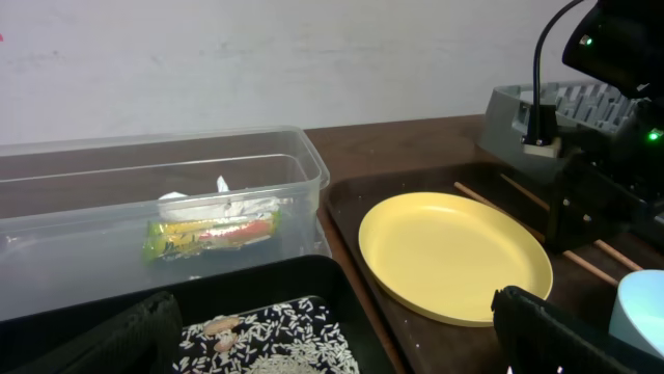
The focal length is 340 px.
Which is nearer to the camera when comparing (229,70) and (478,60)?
(229,70)

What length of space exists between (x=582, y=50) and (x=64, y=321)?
44.1 centimetres

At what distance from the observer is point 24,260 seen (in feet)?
0.753

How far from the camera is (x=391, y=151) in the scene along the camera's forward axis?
0.564m

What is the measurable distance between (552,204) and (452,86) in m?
0.420

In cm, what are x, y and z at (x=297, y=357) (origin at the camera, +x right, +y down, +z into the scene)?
(-2.8, 12.6, 24.8)

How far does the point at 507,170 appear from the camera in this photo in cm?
50.0

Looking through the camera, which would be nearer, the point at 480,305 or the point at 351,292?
the point at 351,292

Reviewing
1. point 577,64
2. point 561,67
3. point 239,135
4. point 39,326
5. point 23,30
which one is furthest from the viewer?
point 561,67

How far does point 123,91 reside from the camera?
497mm

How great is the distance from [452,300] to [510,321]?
9.18 inches

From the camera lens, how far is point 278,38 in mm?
531

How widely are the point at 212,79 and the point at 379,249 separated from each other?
0.380m

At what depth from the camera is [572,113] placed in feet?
1.947

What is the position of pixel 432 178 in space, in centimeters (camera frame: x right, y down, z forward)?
(13.8, -1.4, 48.1)

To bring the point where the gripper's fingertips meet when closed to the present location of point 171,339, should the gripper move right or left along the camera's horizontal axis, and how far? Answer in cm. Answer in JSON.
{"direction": "left", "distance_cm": 4.5}

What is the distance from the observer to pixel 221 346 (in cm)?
25.2

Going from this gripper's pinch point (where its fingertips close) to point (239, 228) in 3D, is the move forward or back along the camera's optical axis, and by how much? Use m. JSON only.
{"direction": "forward", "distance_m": 0.174}

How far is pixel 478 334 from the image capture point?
27.2 cm

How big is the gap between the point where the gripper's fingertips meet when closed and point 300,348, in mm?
183

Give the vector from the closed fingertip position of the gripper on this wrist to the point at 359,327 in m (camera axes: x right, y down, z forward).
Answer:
(0.019, 0.068, 0.149)

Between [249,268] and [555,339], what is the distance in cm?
23.5

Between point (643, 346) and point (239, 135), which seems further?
point (239, 135)

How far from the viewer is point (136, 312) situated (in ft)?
0.268

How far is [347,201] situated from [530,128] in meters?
0.218

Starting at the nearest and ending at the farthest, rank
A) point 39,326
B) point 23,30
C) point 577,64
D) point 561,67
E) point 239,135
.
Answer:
point 39,326 → point 577,64 → point 239,135 → point 23,30 → point 561,67

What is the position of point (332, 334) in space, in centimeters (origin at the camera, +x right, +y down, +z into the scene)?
(-0.2, 11.6, 26.7)
